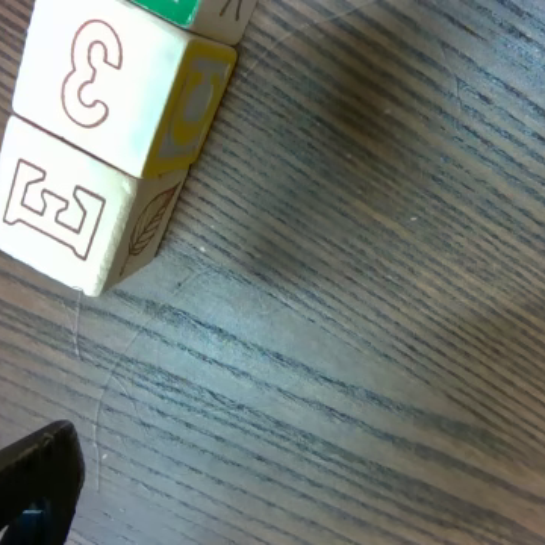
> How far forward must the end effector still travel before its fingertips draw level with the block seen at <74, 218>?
2.7 cm.
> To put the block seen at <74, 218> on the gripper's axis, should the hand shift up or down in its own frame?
Move up.
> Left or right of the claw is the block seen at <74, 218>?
I'd say left.
